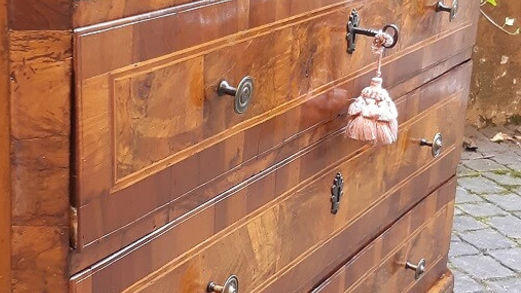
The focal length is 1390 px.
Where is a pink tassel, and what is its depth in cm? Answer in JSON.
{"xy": [374, 108], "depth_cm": 183.4}
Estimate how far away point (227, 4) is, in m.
1.506
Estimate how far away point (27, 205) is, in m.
1.320
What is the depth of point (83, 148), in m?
1.321
